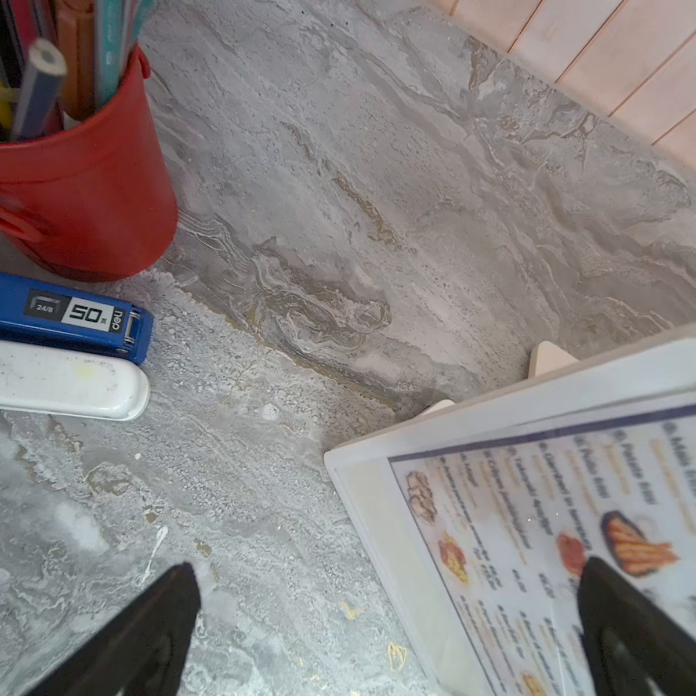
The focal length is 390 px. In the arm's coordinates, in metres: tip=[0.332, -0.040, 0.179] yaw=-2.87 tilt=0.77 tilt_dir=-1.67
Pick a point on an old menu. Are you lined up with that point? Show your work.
Old menu: pixel (629, 484)
Where the gripper would land if lowered straight down: (299, 504)
Offset right in the picture ≈ 0.050 m
Offset up in the picture ≈ 0.020 m
Picture right, in the arm's axes = (cos(yaw), sin(yaw)) = (cos(-2.87), sin(-2.87)) = (-0.963, -0.268)
Picture up, in the arm's axes = (-sin(yaw), cos(yaw)) = (0.268, -0.963)
Move = offset right × picture right + offset up × picture up = 0.050 × (-0.963, -0.268) + 0.020 × (0.268, -0.963) = (-0.043, -0.033) m
New position = tip + move = (0.332, -0.040) + (-0.043, -0.033) = (0.289, -0.073) m
Distance to move = √((-0.043)² + (-0.033)²) = 0.054 m
Lined up (within 0.02 m)? 0.054 ≥ 0.02, so no
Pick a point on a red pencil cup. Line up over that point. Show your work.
Red pencil cup: pixel (76, 194)
Where the gripper would land if lowered straight down: (299, 504)
Offset right in the picture ≈ -0.108 m
Offset up in the picture ≈ 0.129 m
Picture right, in the arm's axes = (cos(yaw), sin(yaw)) = (cos(-2.87), sin(-2.87)) = (-0.963, -0.268)
Picture up, in the arm's axes = (-sin(yaw), cos(yaw)) = (0.268, -0.963)
Move = offset right × picture right + offset up × picture up = -0.108 × (-0.963, -0.268) + 0.129 × (0.268, -0.963) = (0.139, -0.095) m
New position = tip + move = (0.332, -0.040) + (0.139, -0.095) = (0.471, -0.135) m
Distance to move = √(0.139² + (-0.095)²) = 0.168 m
Lined up to begin with (within 0.02 m)? 0.168 ≥ 0.02, so no
